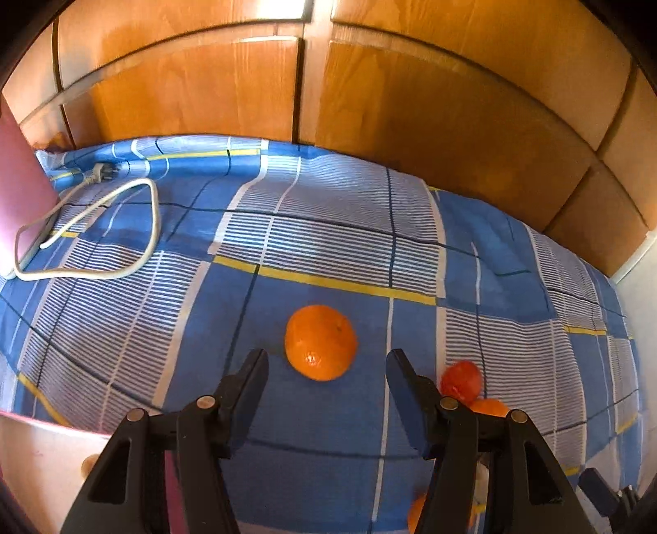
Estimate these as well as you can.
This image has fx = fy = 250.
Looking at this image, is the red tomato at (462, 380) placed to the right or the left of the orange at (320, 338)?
right
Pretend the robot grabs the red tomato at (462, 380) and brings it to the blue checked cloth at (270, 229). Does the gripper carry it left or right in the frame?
left
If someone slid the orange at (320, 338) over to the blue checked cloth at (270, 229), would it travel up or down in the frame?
up
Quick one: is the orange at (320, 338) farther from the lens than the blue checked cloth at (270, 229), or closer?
closer
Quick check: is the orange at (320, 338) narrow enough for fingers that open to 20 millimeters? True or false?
False.
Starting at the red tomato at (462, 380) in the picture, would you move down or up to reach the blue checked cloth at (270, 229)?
up
